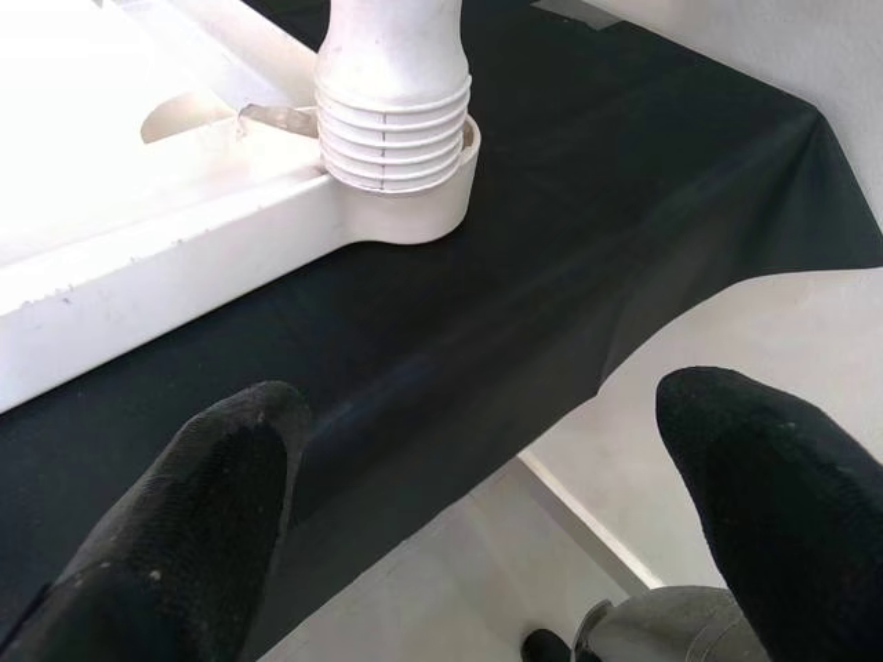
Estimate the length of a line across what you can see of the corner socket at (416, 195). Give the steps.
True size ≈ 6.0 cm
Opposite edges: (349, 229), (475, 166)
Size in pixels = √((475 - 349)² + (229 - 166)²) = 141 px
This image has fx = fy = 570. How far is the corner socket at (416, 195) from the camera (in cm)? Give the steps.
Distance = focal length · true size / size in pixels = 570 · 6.0 / 141 = 24.3 cm
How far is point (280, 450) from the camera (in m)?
0.09
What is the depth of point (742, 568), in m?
0.07
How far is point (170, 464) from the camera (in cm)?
6.9
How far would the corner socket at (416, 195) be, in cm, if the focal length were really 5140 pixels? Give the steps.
Distance = focal length · true size / size in pixels = 5140 · 6.0 / 141 = 218.7 cm
